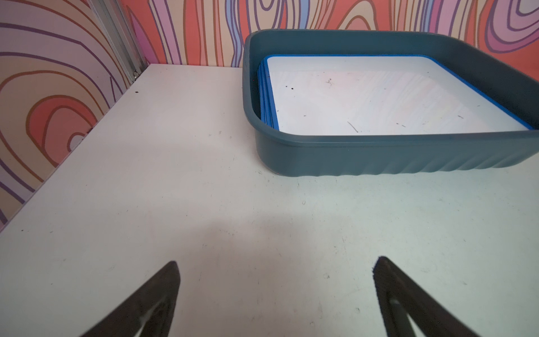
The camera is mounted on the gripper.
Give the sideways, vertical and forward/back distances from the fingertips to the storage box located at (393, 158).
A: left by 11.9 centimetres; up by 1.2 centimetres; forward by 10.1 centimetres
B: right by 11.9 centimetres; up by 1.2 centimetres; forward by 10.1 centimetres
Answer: B
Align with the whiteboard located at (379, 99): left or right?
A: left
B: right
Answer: B
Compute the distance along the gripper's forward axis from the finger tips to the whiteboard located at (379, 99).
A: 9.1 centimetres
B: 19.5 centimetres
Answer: B
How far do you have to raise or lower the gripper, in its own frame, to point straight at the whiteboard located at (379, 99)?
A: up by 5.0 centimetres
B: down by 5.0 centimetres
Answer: A
